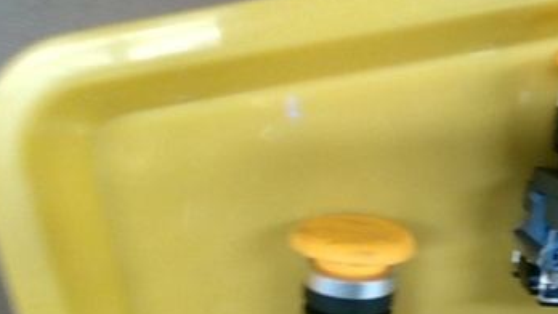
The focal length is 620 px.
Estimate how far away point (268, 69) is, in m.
0.189
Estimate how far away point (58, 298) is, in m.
0.185
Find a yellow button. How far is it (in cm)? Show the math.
Location: (350, 247)
Edge pixels: (292, 247), (414, 247)
Apparent size = 414 - 292 = 122 px
Physical size: about 3.6 cm
Distance = focal length * physical size / apparent size = 620 * 3.6 / 122 = 18.3 cm
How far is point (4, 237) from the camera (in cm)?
17.9
